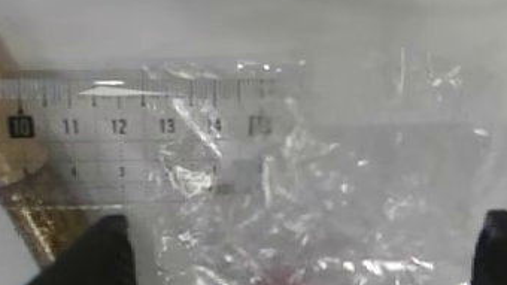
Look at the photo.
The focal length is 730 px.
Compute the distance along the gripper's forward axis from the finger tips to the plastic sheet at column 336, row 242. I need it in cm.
About 5.8 centimeters.
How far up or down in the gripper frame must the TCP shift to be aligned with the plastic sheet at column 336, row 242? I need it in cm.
Estimate: 4.6 centimeters down.
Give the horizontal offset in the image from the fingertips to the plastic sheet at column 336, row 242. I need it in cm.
I'd say 1.0 centimeters right.
